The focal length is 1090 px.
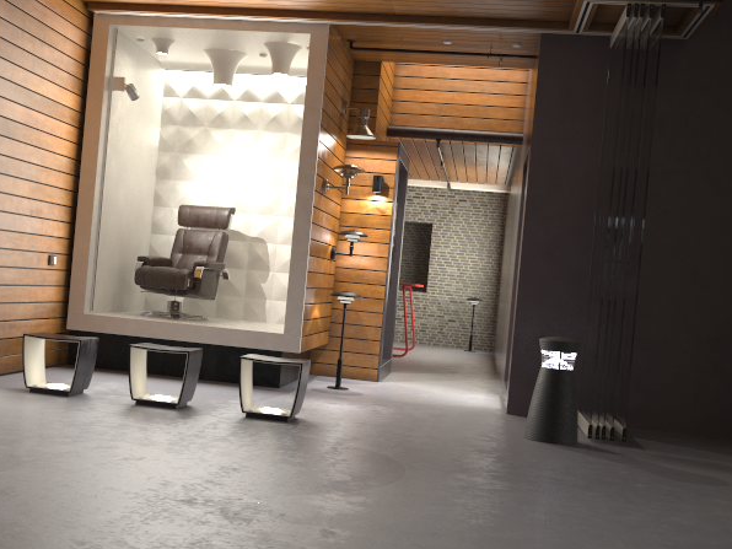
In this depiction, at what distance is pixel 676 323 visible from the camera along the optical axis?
8.67 m

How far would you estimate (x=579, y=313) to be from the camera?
8744 mm

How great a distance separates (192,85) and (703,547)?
7459 millimetres

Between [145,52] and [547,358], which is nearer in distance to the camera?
[547,358]

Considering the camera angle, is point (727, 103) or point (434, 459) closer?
point (434, 459)

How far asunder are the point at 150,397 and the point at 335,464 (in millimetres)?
2092

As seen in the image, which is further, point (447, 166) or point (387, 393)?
point (447, 166)

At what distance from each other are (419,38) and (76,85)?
2934 mm

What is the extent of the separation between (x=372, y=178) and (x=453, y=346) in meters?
8.12

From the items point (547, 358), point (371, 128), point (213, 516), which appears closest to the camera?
point (213, 516)

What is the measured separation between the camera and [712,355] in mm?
8635

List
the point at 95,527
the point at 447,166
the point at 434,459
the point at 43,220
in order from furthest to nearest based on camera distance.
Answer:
the point at 447,166
the point at 43,220
the point at 434,459
the point at 95,527

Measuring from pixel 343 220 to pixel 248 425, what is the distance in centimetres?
417

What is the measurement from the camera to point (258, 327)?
9.50m

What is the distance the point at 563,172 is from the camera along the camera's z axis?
8.77 metres

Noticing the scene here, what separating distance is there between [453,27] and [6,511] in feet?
19.3

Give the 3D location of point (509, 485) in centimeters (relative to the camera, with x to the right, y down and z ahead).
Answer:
(71, 105, 550)

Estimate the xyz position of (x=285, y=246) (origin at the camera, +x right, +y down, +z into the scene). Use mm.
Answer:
(-785, -275, 10553)

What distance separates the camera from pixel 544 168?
879 cm

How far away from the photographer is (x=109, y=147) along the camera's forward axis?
9.30m

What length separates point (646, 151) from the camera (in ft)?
25.2

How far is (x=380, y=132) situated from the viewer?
11.0 m

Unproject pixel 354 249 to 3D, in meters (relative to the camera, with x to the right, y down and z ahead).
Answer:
(-0.12, -0.24, 10.53)
